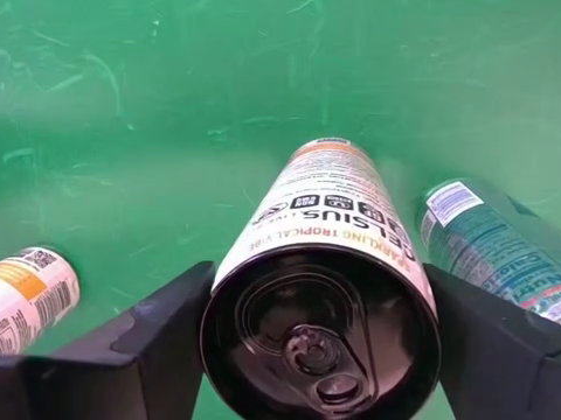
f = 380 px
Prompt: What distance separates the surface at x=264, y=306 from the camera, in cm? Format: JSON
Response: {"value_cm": 8.4}

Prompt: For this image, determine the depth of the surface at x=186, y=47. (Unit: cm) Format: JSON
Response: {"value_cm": 21.8}

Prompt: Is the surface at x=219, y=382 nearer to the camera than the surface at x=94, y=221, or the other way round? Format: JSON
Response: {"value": "surface at x=219, y=382"}

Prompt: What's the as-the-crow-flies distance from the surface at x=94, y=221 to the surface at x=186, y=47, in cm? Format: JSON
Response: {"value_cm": 13.4}

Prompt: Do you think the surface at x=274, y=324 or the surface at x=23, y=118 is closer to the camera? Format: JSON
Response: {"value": "surface at x=274, y=324"}

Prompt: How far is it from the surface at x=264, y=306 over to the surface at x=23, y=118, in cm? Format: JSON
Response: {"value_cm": 24.5}

